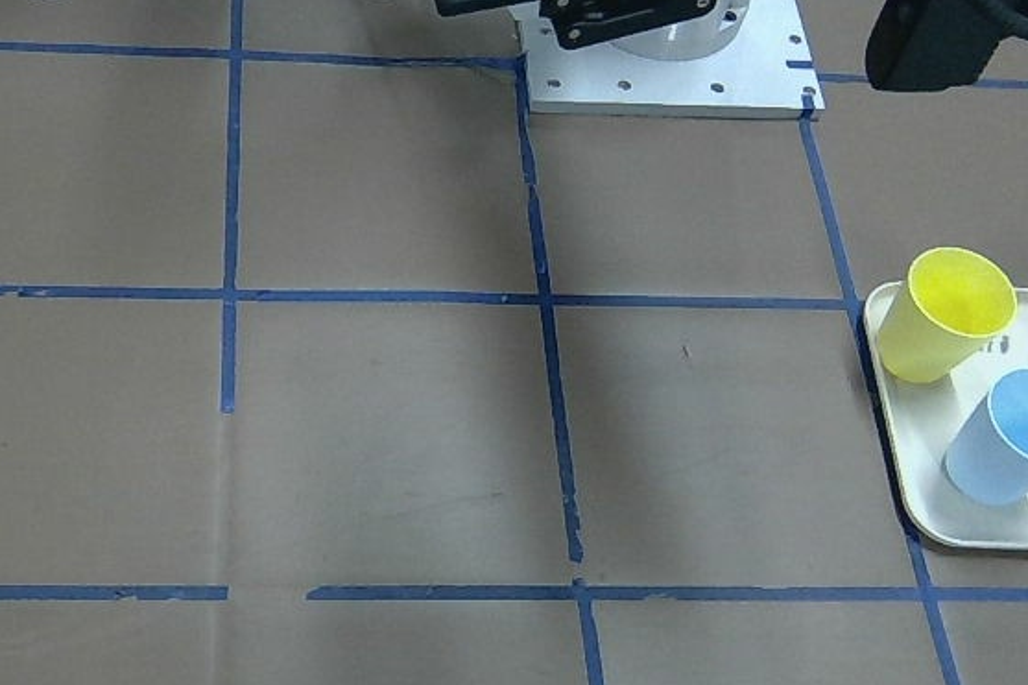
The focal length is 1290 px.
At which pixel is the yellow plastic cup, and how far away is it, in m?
(949, 305), 0.946 m
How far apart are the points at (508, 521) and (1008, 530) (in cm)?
35.2
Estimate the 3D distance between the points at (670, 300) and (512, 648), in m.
0.316
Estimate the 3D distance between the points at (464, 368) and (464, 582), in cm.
16.8
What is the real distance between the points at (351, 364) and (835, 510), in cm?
35.6
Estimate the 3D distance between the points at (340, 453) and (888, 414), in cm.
40.2
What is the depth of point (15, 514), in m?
0.872
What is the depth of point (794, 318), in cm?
98.5
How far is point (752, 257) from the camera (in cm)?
101.1
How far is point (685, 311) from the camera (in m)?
0.981
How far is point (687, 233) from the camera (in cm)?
102.0
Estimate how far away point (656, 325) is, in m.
0.977
